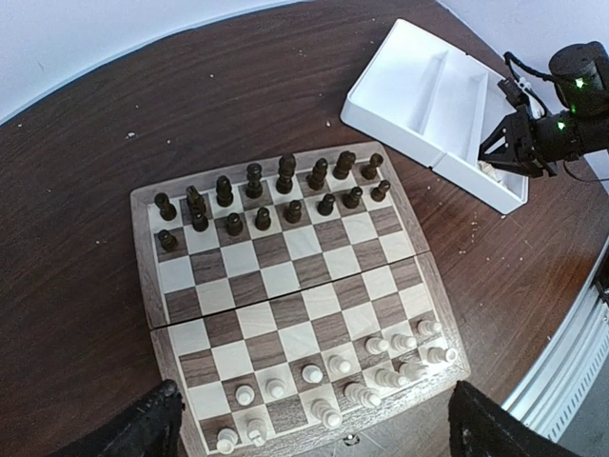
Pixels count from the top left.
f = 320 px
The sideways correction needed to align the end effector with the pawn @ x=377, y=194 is 6.4cm to the right.
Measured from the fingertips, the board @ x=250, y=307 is 19.2cm away.
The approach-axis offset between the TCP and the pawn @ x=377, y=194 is 25.7cm.
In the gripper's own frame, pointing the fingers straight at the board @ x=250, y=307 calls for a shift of 5.8cm to the left and 8.3cm down.
